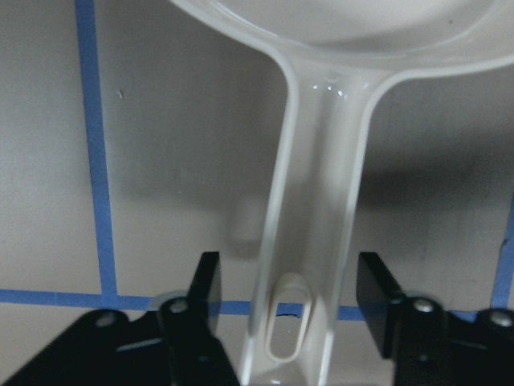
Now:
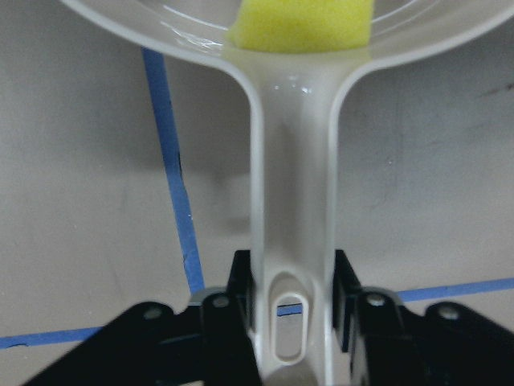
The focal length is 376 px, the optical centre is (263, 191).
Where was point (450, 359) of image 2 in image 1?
on the gripper
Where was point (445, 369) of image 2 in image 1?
on the gripper
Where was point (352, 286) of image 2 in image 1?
on the gripper
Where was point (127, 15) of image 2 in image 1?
out of view
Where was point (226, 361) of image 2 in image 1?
on the gripper
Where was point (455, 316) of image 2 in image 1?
on the gripper
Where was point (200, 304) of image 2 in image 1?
on the gripper
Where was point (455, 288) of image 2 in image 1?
out of view
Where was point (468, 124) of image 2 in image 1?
out of view
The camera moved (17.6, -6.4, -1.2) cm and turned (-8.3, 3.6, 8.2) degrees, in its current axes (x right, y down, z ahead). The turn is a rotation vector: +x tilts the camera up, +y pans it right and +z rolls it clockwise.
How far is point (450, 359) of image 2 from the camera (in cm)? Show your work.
In image 1: it moves with the camera, so can't triangulate
Depth by eye ~ 9.7 cm
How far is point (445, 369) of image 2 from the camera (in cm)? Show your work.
In image 1: it moves with the camera, so can't triangulate
Depth by eye ~ 9.7 cm
